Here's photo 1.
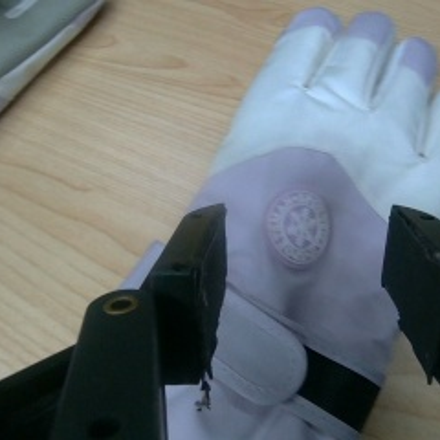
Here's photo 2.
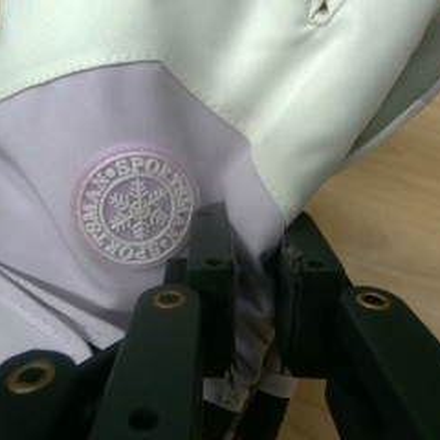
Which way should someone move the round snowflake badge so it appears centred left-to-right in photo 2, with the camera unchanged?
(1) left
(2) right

2

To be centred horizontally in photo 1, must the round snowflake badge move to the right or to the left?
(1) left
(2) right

1

